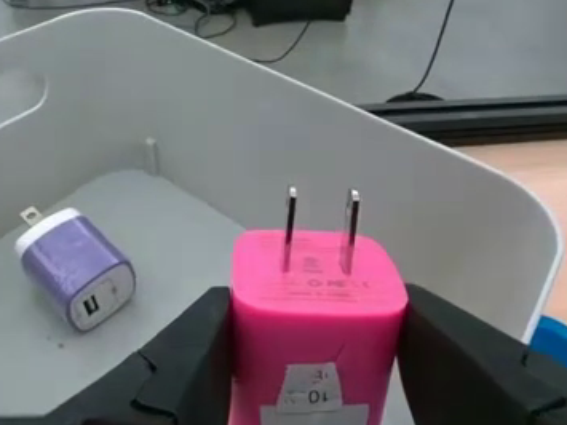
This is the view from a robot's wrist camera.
The estimated depth of the pink plug-in charger from the camera is 4.0 inches.
The estimated width of the plug at pixel x=75, y=264 is 1.1 inches.
In the real scene, the pink plug-in charger at pixel x=317, y=285 and the plug at pixel x=75, y=264 are separated by 4.6 inches, point to point.
